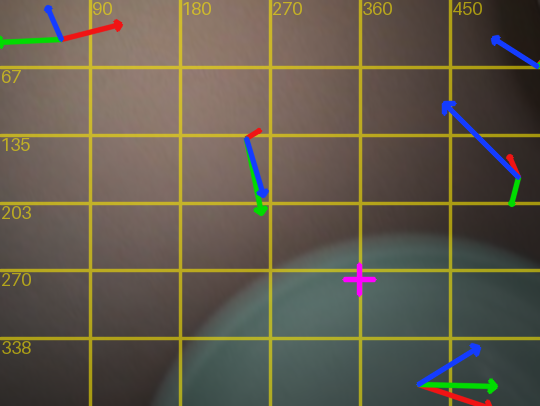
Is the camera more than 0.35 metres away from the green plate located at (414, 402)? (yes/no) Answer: No.
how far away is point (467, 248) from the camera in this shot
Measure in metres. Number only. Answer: 0.242
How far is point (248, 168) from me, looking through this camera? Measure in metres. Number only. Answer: 0.263
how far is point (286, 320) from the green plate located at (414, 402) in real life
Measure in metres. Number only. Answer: 0.055
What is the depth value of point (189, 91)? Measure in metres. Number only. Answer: 0.272
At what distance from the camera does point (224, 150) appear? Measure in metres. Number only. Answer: 0.266
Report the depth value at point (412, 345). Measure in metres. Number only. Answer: 0.240
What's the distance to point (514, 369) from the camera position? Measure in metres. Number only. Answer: 0.234
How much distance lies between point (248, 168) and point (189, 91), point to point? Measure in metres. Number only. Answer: 0.037
